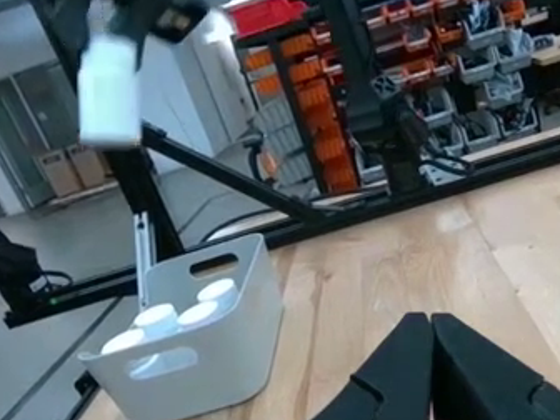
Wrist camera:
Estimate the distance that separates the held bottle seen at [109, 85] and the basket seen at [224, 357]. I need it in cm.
Approx. 22.3 centimeters
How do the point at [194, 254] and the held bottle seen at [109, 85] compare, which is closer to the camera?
The held bottle seen at [109, 85]
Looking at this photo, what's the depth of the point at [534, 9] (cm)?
Approx. 274.6 centimeters
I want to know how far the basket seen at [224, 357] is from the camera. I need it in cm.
Approx. 44.1 centimeters
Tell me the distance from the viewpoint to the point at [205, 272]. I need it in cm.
Approx. 62.1 centimeters
